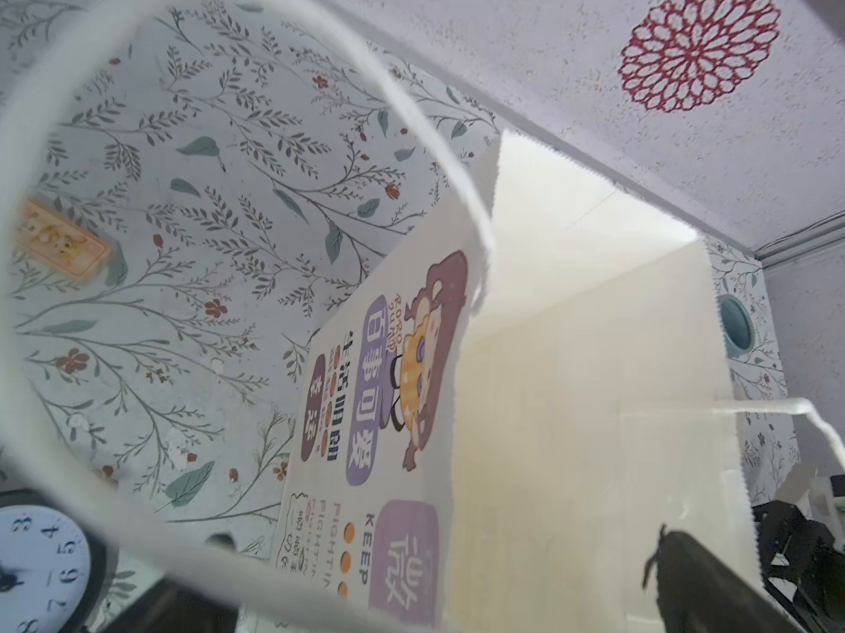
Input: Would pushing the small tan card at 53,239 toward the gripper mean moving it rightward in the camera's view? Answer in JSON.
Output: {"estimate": "yes"}
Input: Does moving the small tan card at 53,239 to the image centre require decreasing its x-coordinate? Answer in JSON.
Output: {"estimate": "no"}
